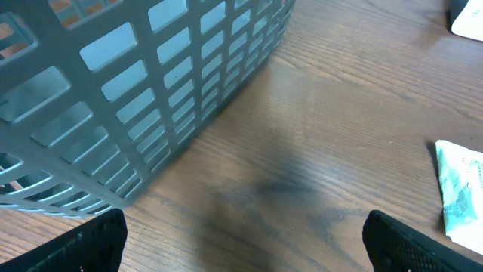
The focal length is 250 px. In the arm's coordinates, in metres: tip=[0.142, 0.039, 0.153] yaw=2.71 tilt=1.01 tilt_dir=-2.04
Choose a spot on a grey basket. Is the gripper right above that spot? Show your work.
Grey basket: at (94, 94)
Spot straight below the gripper: (229, 260)
Offset right in the picture ≈ -0.072 m
Offset up in the picture ≈ 0.056 m
Picture right, in the arm's axes = (cos(yaw), sin(yaw)) = (cos(2.71), sin(2.71)) = (-0.908, 0.418)
Picture up, in the arm's axes = (-sin(yaw), cos(yaw)) = (-0.418, -0.908)
Move = offset right × picture right + offset up × picture up = -0.072 × (-0.908, 0.418) + 0.056 × (-0.418, -0.908) = (0.042, -0.081) m
New position = tip + move = (0.142, 0.039) + (0.042, -0.081) = (0.184, -0.042) m
Distance to move = √(0.042² + (-0.081)²) = 0.091 m
Lined up (within 0.02 m)? 0.091 ≥ 0.02, so no
